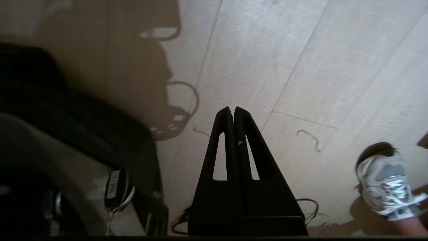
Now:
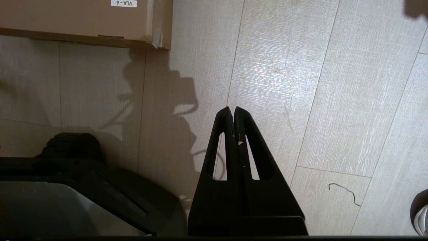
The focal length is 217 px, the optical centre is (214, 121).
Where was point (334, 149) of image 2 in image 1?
[312, 98]
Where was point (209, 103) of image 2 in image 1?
[191, 31]
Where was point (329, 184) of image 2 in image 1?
[299, 131]
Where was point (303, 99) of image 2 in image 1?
[296, 41]
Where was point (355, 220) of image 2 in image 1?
[312, 163]
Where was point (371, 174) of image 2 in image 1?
[338, 125]
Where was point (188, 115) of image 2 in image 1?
[166, 42]
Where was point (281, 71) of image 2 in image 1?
[280, 4]
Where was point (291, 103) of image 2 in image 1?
[282, 44]
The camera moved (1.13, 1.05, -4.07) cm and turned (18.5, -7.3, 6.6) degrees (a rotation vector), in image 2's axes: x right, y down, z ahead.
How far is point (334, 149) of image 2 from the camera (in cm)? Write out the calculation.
Same point in image 1: (312, 98)
Lens distortion: small
Corrected for the turn = (312, 98) rotated by (-18.5, 7.3, -6.6) degrees = (349, 156)
Disparity in x = 349 - 334 = 15 px
Pixels from centre = 349 - 214 = 135 px
Depth = (focal length * move right - pixels from centre * move ahead) / disparity = (217 * 1.13 - 135 * (-4.07)) / 15 = (245.21 - (-549.45)) / 15 = 794.66 / 15 = 53.0 cm
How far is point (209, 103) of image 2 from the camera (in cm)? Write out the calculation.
Same point in image 1: (191, 31)
Lens distortion: small
Corrected for the turn = (191, 31) rotated by (-18.5, 7.3, -6.6) degrees = (214, 107)
Disparity in x = 214 - 209 = 5 px, too small to triangulate
Depth ~ 50.6 cm
